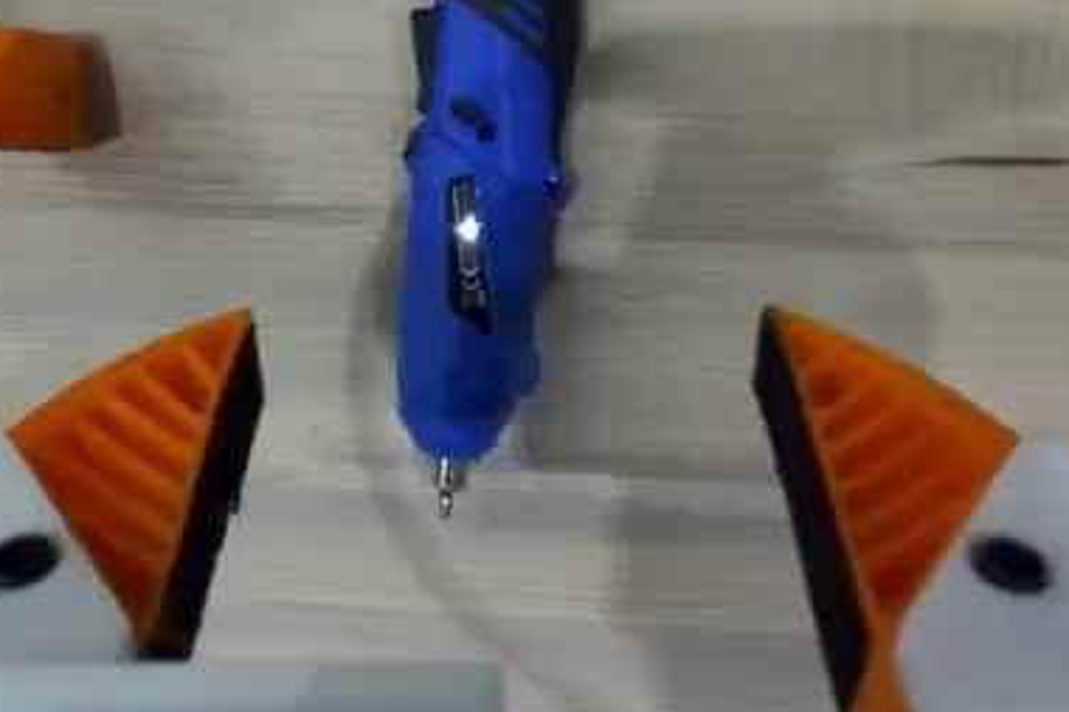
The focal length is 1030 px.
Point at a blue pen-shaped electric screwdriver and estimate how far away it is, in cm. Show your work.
Location: (496, 32)
Edge pixels: (410, 174), (572, 184)
Size in the image = √((572 - 410)² + (184 - 174)²) = 162 px
Actual size ≈ 5.4 cm
Distance from the camera = focal length × actual size / size in the image = 1030 × 5.4 / 162 = 34.3 cm
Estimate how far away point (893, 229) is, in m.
0.367
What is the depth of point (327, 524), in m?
0.389
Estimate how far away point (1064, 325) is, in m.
0.369
